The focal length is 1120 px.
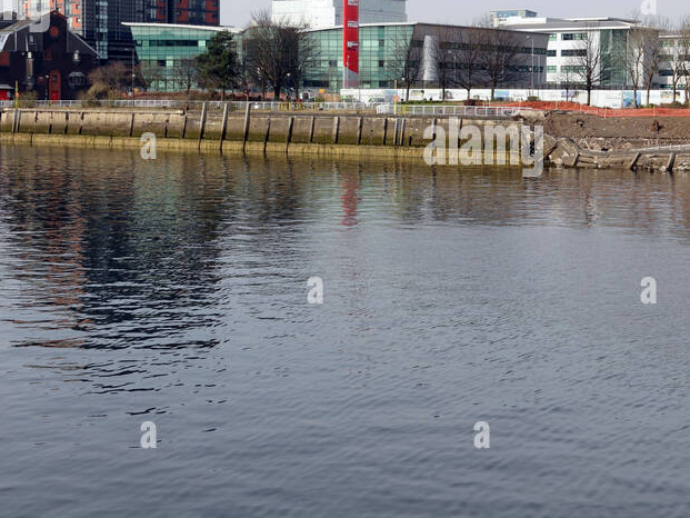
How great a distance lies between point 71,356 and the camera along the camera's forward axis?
101 feet

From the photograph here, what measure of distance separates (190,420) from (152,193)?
5074 centimetres

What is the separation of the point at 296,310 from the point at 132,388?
9.35 metres

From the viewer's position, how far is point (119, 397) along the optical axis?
87.7 feet

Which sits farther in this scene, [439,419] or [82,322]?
[82,322]

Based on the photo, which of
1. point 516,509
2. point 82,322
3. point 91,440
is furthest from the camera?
point 82,322

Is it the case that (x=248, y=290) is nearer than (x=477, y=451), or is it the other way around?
(x=477, y=451)

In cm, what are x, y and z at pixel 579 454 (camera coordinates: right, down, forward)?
(455, 379, 2167)

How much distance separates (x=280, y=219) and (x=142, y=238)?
9585mm

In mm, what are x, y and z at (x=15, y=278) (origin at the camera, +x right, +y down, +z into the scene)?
(-11750, 651, 42295)

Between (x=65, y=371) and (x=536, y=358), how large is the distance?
39.1 feet

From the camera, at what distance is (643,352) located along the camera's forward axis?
29.6 m

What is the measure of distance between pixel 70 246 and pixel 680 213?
105 feet

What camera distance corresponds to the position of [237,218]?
60.7 m

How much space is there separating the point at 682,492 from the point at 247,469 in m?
7.94

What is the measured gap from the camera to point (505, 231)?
54.3 m

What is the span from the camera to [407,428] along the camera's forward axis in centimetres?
2358

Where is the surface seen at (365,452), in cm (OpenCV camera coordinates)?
(41, 374, 2205)

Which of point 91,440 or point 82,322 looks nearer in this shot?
point 91,440

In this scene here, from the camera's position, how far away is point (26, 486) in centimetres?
2101

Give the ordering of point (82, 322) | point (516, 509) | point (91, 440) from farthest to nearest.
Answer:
1. point (82, 322)
2. point (91, 440)
3. point (516, 509)

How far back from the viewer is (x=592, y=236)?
52443mm

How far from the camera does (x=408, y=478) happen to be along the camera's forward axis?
2060 centimetres
